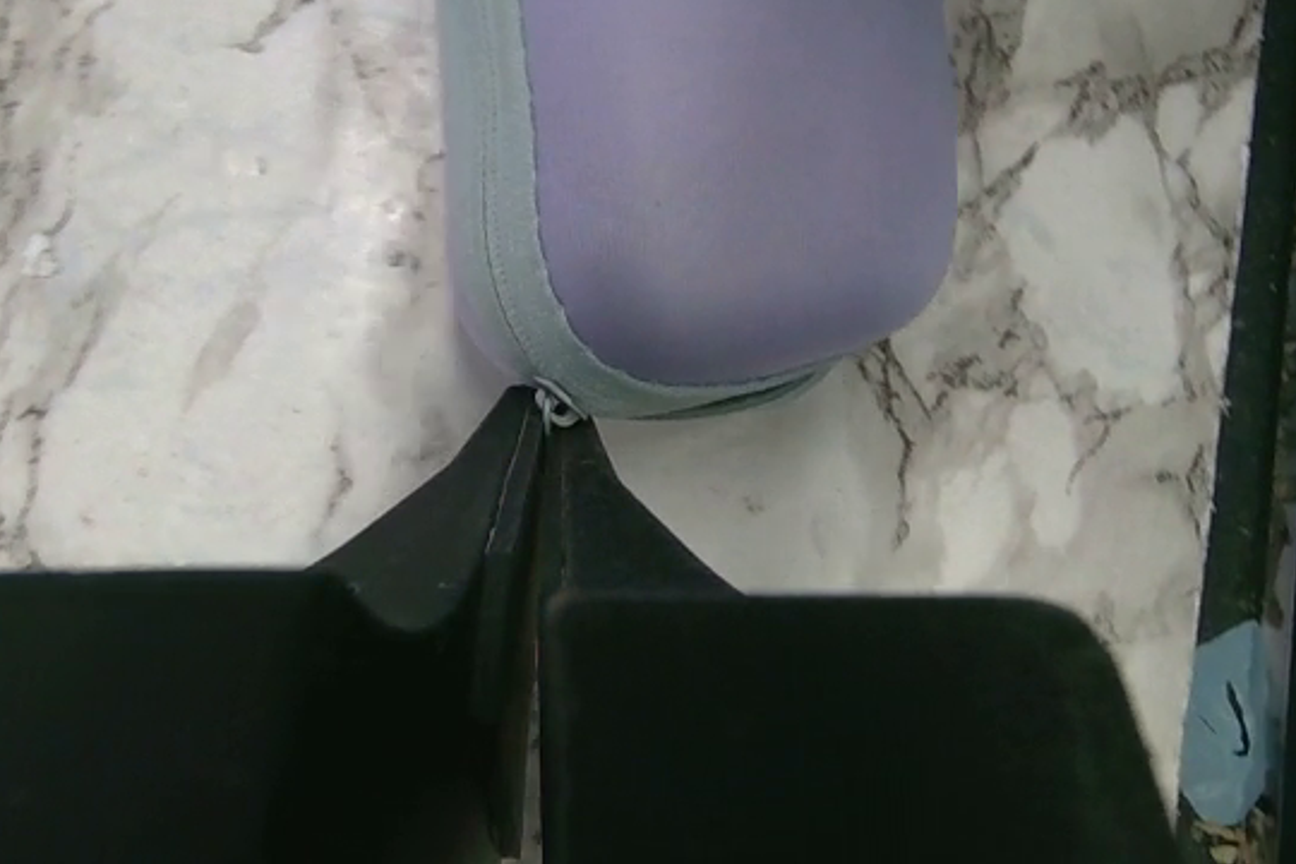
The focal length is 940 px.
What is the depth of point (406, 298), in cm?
16.2
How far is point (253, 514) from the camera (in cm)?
15.1
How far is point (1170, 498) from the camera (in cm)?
17.7
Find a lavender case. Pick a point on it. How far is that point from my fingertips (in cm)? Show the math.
Where the fingertips would meet: at (539, 427), depth ≈ 14.9 cm
Lavender case: at (699, 70), depth ≈ 11.6 cm
Forward = object depth − fingertip depth = 11.6 − 14.9 = -3.3 cm
Right of the fingertips ≈ 2.1 cm
Down from the fingertips ≈ -4.8 cm
Total distance = √(forward² + right² + down²) = √((-3.3)² + 2.1² + (-4.8)²) = 6.2 cm
